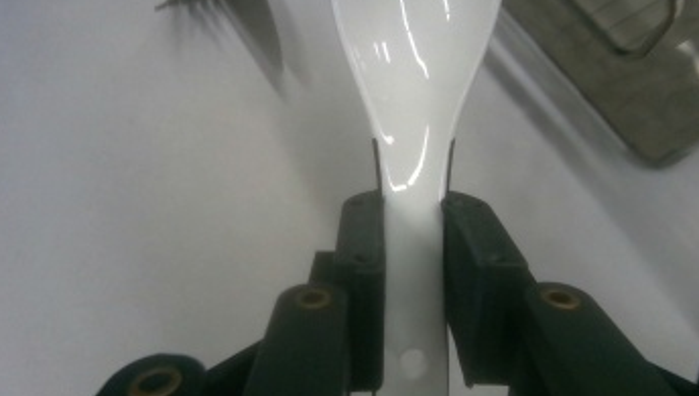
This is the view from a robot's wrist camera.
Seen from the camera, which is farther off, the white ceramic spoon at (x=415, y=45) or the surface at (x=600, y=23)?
The surface at (x=600, y=23)

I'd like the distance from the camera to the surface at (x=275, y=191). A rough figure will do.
0.18 m

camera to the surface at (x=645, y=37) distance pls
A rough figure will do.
0.13 m

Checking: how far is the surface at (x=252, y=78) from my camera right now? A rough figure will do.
0.19 m

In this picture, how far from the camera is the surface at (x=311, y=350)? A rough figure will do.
0.06 m

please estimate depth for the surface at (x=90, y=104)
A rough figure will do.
0.20 m

